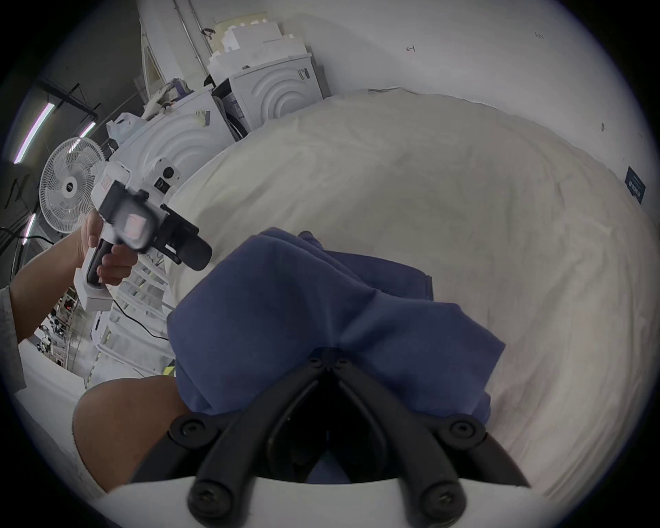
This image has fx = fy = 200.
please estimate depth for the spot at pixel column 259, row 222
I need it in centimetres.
24.6 cm.
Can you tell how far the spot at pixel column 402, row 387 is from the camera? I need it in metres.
0.091 m.
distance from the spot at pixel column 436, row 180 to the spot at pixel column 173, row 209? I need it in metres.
0.666 m.
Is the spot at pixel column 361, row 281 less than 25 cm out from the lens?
Yep.
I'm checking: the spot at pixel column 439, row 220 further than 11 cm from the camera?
Yep.
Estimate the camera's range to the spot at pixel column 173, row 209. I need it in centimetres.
45.8 cm.
